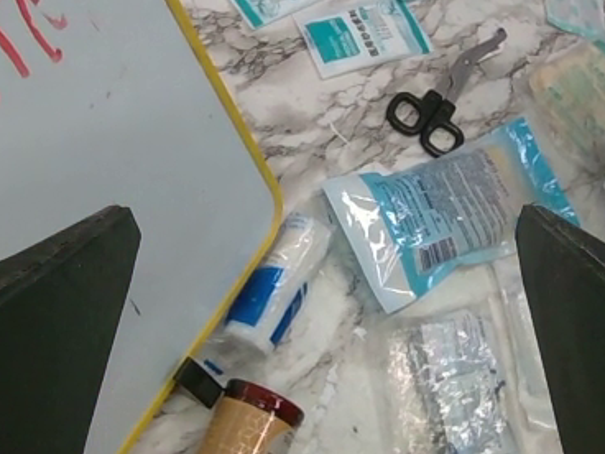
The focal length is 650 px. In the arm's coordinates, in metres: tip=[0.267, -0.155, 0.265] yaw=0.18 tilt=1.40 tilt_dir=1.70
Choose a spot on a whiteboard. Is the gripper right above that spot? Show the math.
Whiteboard: pixel (18, 86)
Going straight down, the gripper lands at: (215, 379)
Offset right in the picture ≈ -0.094 m
Offset up in the picture ≈ 0.073 m
Picture right, in the arm's axes = (cos(yaw), sin(yaw)) = (cos(0.18), sin(0.18)) = (0.984, 0.179)
Picture up, in the arm's axes = (-sin(yaw), cos(yaw)) = (-0.179, 0.984)
Move = offset right × picture right + offset up × picture up = -0.094 × (0.984, 0.179) + 0.073 × (-0.179, 0.984) = (-0.106, 0.055) m
Target = tip + move = (0.267, -0.155) + (-0.106, 0.055) = (0.161, -0.100) m
Length of the move = √((-0.106)² + 0.055²) = 0.119 m
Lined up (within 0.02 m)? 0.119 ≥ 0.02, so no
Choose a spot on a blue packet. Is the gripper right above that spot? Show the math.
Blue packet: pixel (443, 214)
Going straight down, the gripper lands at: (215, 379)
Offset right in the picture ≈ 0.137 m
Offset up in the picture ≈ 0.111 m
Picture right, in the arm's axes = (cos(yaw), sin(yaw)) = (cos(0.18), sin(0.18)) = (0.984, 0.179)
Picture up, in the arm's axes = (-sin(yaw), cos(yaw)) = (-0.179, 0.984)
Move = offset right × picture right + offset up × picture up = 0.137 × (0.984, 0.179) + 0.111 × (-0.179, 0.984) = (0.115, 0.134) m
Target = tip + move = (0.267, -0.155) + (0.115, 0.134) = (0.382, -0.021) m
Length of the move = √(0.115² + 0.134²) = 0.177 m
Lined up (within 0.02 m)? 0.177 ≥ 0.02, so no
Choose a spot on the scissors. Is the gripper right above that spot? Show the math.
Scissors: pixel (413, 115)
Going straight down, the gripper lands at: (215, 379)
Offset right in the picture ≈ 0.126 m
Offset up in the picture ≈ 0.197 m
Picture right, in the arm's axes = (cos(yaw), sin(yaw)) = (cos(0.18), sin(0.18)) = (0.984, 0.179)
Picture up, in the arm's axes = (-sin(yaw), cos(yaw)) = (-0.179, 0.984)
Move = offset right × picture right + offset up × picture up = 0.126 × (0.984, 0.179) + 0.197 × (-0.179, 0.984) = (0.089, 0.216) m
Target = tip + move = (0.267, -0.155) + (0.089, 0.216) = (0.356, 0.061) m
Length of the move = √(0.089² + 0.216²) = 0.234 m
Lined up (within 0.02 m)? 0.234 ≥ 0.02, so no
